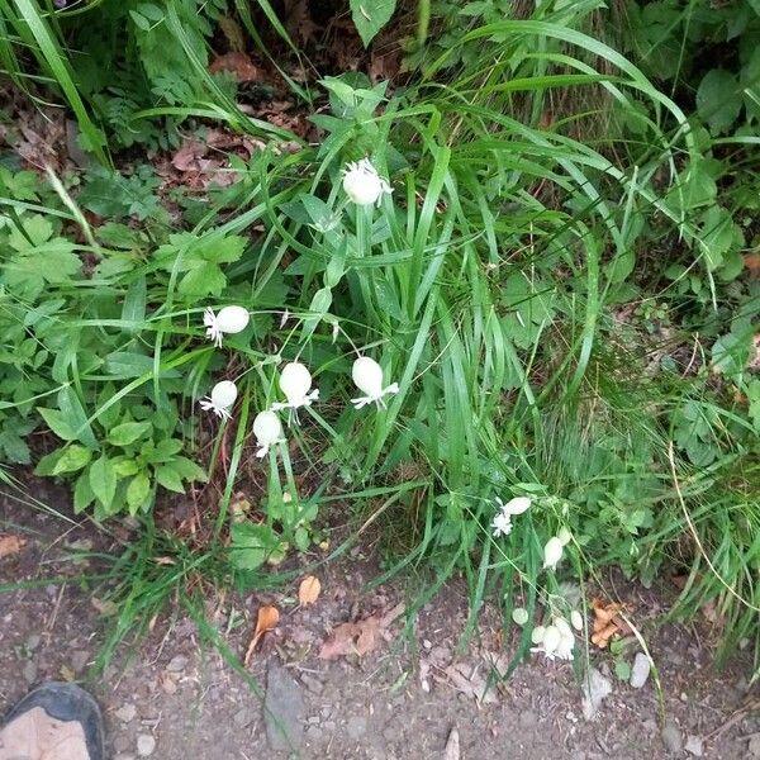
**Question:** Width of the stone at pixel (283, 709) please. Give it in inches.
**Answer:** About 1.1 in.

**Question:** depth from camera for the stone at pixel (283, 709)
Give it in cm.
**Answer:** About 75.1 cm.

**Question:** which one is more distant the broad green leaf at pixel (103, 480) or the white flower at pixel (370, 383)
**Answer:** The broad green leaf.

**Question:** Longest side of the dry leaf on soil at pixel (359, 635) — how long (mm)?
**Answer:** About 64 mm.

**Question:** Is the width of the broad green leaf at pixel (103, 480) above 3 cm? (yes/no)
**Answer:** No.

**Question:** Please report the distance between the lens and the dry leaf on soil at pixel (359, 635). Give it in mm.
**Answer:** About 766 mm.

